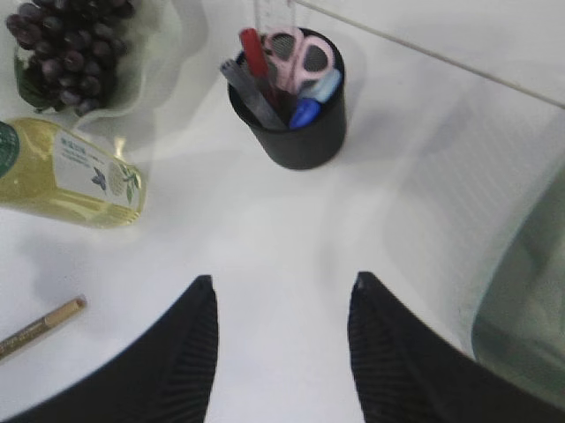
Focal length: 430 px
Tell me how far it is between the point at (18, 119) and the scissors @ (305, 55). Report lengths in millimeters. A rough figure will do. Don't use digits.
two hundred millimetres
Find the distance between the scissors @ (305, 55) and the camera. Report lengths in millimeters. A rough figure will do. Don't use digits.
three hundred seven millimetres
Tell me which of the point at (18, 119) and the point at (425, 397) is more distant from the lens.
the point at (18, 119)
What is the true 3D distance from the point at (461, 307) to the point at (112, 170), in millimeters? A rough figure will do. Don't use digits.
three hundred six millimetres
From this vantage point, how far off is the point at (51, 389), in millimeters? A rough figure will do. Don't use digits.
three hundred eighty-nine millimetres
